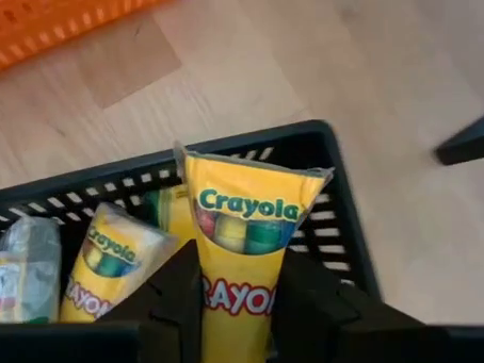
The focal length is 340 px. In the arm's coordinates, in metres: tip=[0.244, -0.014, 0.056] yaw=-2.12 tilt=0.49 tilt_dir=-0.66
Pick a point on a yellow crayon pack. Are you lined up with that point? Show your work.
Yellow crayon pack: pixel (248, 240)
Spot straight below the gripper: (230, 251)
Offset right in the image ≈ 0.000 m
Offset up in the image ≈ 0.004 m
Image right, in the arm's axes = (cos(yaw), sin(yaw)) = (cos(-2.12), sin(-2.12)) = (-0.522, -0.853)
Image up, in the arm's axes = (-sin(yaw), cos(yaw)) = (0.853, -0.522)
Move = offset right * image right + offset up * image up = 0.000 * (-0.522, -0.853) + 0.004 * (0.853, -0.522) = (0.003, -0.002) m
Target = tip + move = (0.244, -0.014) + (0.003, -0.002) = (0.247, -0.016) m
Distance to move = sqrt(0.003^2 + (-0.002)^2) = 0.004 m
Lined up (within 0.02 m)? 0.004 < 0.02, so yes
